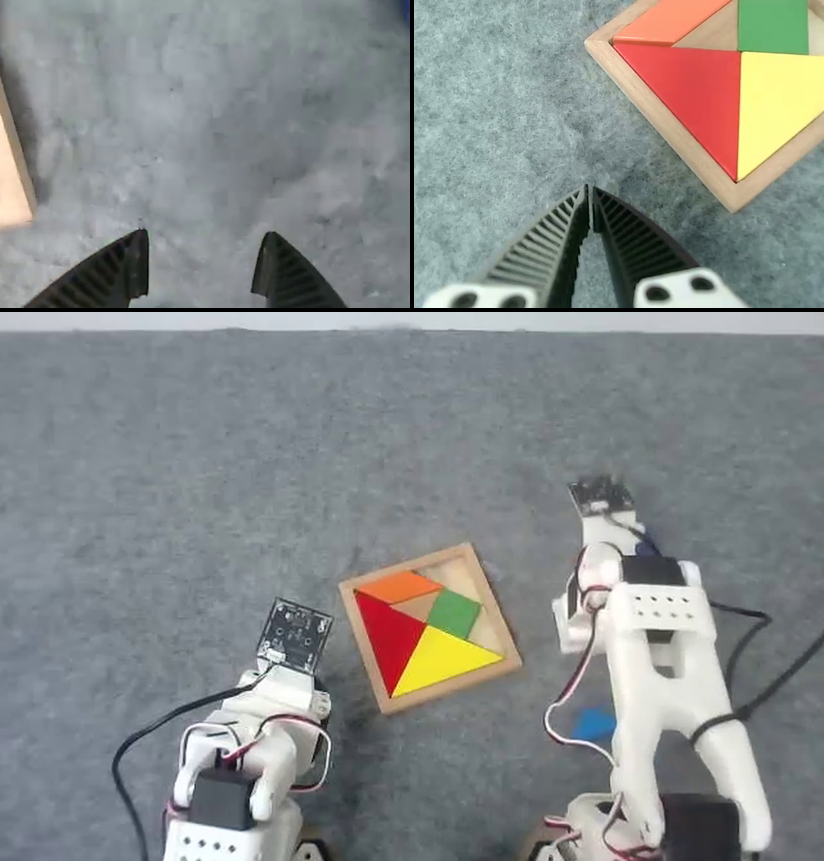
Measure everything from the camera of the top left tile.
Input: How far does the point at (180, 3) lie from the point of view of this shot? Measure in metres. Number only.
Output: 0.141
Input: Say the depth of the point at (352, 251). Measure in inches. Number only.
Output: 6.7
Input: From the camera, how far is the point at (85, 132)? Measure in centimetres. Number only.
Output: 14.9
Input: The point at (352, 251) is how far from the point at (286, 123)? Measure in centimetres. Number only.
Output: 5.8
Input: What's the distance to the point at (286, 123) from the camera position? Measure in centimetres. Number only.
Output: 15.5
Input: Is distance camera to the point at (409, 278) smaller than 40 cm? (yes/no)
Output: Yes.
